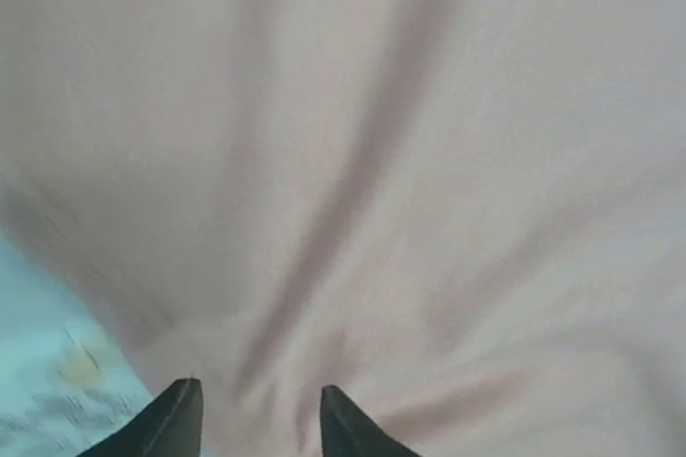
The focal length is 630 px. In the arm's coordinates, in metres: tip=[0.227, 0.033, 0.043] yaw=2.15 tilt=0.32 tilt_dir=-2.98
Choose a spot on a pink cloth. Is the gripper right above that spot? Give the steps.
Pink cloth: at (456, 177)
Spot straight below the gripper: (239, 308)
Error right in the image: about 0.059 m
Error up in the image: about 0.038 m
Image right, in the arm's axes = (cos(yaw), sin(yaw)) = (cos(2.15), sin(2.15)) = (-0.547, 0.837)
Image up, in the arm's axes = (-sin(yaw), cos(yaw)) = (-0.837, -0.547)
Move = error right * image right + error up * image up = 0.059 * (-0.547, 0.837) + 0.038 * (-0.837, -0.547) = (-0.064, 0.029) m
Goal = tip + move = (0.227, 0.033) + (-0.064, 0.029) = (0.163, 0.062) m
Distance to move = sqrt((-0.064)^2 + 0.029^2) = 0.070 m
Lined up (within 0.02 m)? 0.070 >= 0.02, so no
